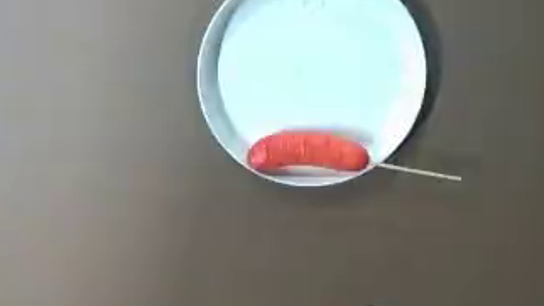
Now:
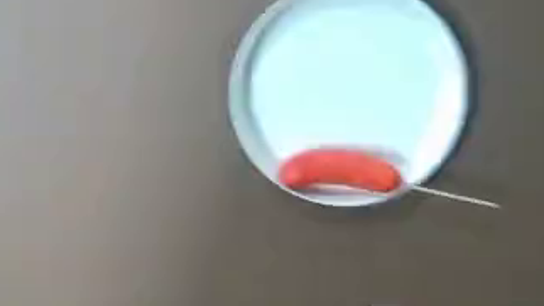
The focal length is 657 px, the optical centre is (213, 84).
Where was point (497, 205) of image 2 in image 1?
[461, 178]
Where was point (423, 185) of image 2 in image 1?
[388, 162]
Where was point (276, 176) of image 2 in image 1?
[246, 161]
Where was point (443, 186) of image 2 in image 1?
[408, 162]
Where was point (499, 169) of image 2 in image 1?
[464, 144]
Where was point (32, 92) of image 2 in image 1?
[4, 87]
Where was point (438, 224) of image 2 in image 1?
[407, 199]
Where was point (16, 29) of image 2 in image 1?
out of view
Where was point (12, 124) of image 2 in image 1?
out of view
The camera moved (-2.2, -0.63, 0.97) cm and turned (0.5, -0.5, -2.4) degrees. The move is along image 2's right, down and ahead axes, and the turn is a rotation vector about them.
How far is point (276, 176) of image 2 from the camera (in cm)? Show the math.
Match in image 1: (246, 161)
Lens distortion: small
Corrected for the turn = (246, 161) rotated by (-0.5, 0.5, 2.4) degrees = (248, 168)
Disparity in x = 248 - 276 = -28 px
Pixels from centre = 248 - 213 = 35 px
Depth = (focal length * move right - pixels from centre * move ahead) / disparity = (657 * (-2.2) - 35 * 0.97) / (-28) = (-1445.4 - 33.95) / (-28) = -1479.35 / (-28) = 52.8 cm
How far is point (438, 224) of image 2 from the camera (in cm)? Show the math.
Match in image 1: (407, 199)
Lens distortion: small
Corrected for the turn = (407, 199) rotated by (-0.5, 0.5, 2.4) degrees = (408, 213)
Disparity in x = 408 - 438 = -30 px
Pixels from centre = 408 - 213 = 195 px
Depth = (focal length * move right - pixels from centre * move ahead) / disparity = (657 * (-2.2) - 195 * 0.97) / (-30) = (-1445.4 - 189.15) / (-30) = -1634.55 / (-30) = 54.5 cm
